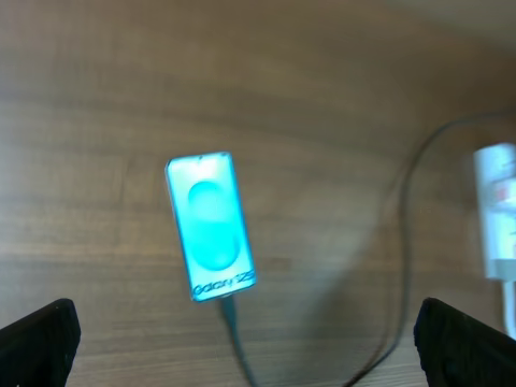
- right shift needed to reach the phone near (200, 175)?
- no
- What is the distance between the camera and the phone near (200, 175)? [cm] Roughly is fine. Say it as you would aloud.
- thirty-six centimetres
